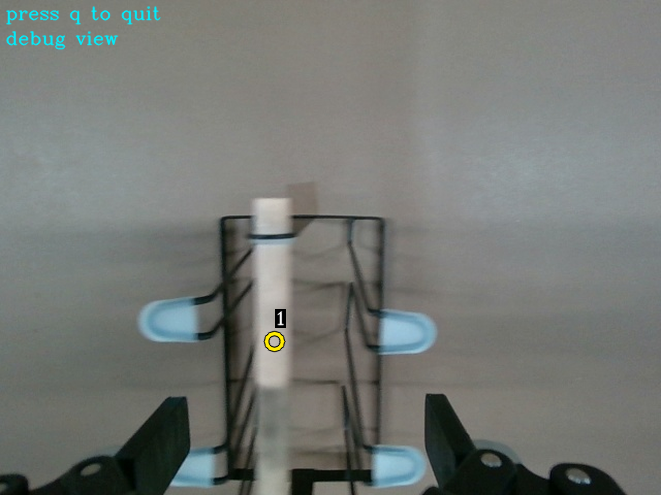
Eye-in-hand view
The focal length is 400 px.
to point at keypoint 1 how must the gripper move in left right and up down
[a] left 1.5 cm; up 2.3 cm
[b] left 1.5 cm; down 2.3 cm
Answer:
a
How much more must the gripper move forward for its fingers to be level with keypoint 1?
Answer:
0.9 cm
